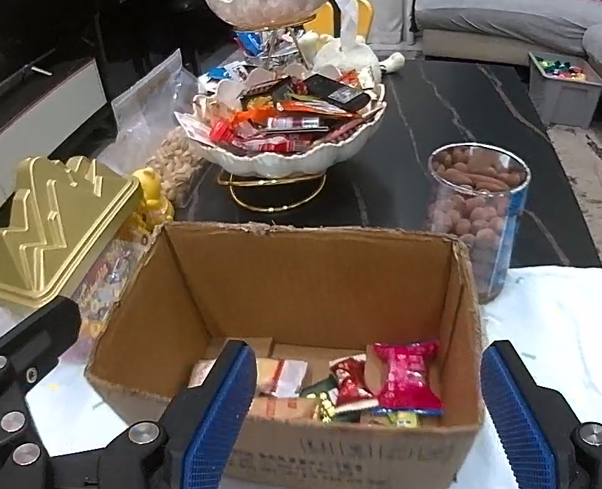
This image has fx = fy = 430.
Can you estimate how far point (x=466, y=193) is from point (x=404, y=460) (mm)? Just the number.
226
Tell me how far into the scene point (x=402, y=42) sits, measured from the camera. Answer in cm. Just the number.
228.6
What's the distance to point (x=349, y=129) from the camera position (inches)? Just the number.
20.8
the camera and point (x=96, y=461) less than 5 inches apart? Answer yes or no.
yes
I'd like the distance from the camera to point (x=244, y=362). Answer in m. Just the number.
0.110
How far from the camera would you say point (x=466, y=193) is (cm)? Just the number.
34.8
